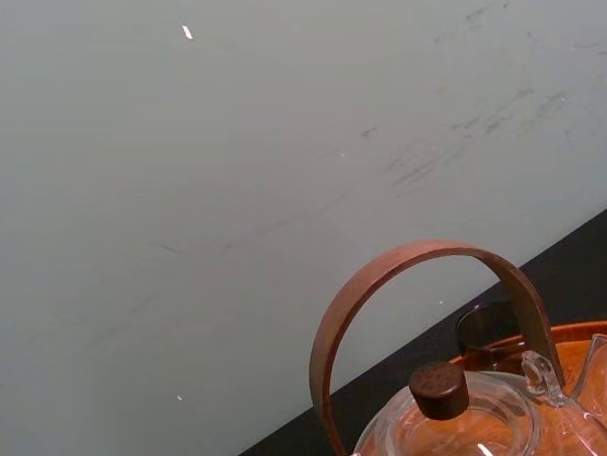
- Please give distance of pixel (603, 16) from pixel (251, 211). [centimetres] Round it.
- It's about 44 cm.
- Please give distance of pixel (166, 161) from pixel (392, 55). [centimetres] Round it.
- It's about 23 cm.
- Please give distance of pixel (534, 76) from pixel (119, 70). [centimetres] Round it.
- It's about 41 cm.
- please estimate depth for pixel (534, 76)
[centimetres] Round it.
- Approximately 46 cm.
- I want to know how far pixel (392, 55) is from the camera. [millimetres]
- Maybe 404 mm.
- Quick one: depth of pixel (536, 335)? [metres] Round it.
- About 0.25 m from the camera.
